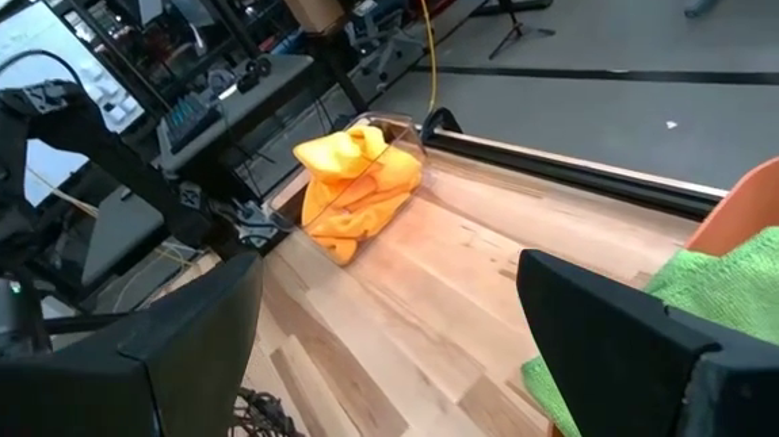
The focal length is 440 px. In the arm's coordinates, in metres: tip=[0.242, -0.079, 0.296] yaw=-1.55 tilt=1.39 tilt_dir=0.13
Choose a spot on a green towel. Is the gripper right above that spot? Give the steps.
Green towel: at (722, 287)
Where the gripper would land: below the image
Offset right in the image ~ 0.101 m
Offset up in the image ~ 0.071 m
Image right, in the arm's axes = (cos(yaw), sin(yaw)) = (cos(-1.55), sin(-1.55)) = (0.021, -1.000)
Image up, in the arm's axes = (-sin(yaw), cos(yaw)) = (1.000, 0.021)
Move = offset right * image right + offset up * image up = 0.101 * (0.021, -1.000) + 0.071 * (1.000, 0.021) = (0.073, -0.100) m
Goal = tip + move = (0.242, -0.079) + (0.073, -0.100) = (0.315, -0.179) m
Length of the move = sqrt(0.073**2 + (-0.100)**2) = 0.124 m
Lined up (within 0.02 m)? 0.124 >= 0.02, so no
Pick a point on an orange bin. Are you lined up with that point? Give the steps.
Orange bin: at (744, 213)
Where the gripper would land: below the image
Offset right in the image ~ 0.162 m
Offset up in the image ~ 0.154 m
Image right, in the arm's axes = (cos(yaw), sin(yaw)) = (cos(-1.55), sin(-1.55)) = (0.021, -1.000)
Image up, in the arm's axes = (-sin(yaw), cos(yaw)) = (1.000, 0.021)
Move = offset right * image right + offset up * image up = 0.162 * (0.021, -1.000) + 0.154 * (1.000, 0.021) = (0.157, -0.159) m
Goal = tip + move = (0.242, -0.079) + (0.157, -0.159) = (0.399, -0.238) m
Length of the move = sqrt(0.157**2 + (-0.159)**2) = 0.223 m
Lined up (within 0.02 m)? 0.223 >= 0.02, so no
